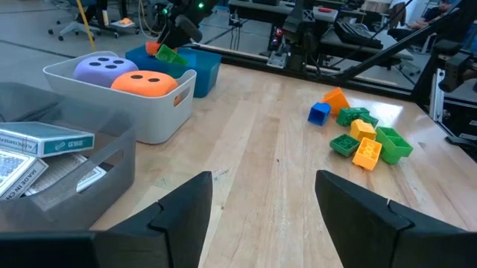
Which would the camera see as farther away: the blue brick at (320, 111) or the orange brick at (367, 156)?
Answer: the blue brick
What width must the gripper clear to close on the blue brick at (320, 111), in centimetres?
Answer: around 3.7 cm
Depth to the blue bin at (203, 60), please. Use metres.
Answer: around 0.569 m
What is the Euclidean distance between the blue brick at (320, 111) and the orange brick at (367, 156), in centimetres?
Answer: around 13.8 cm
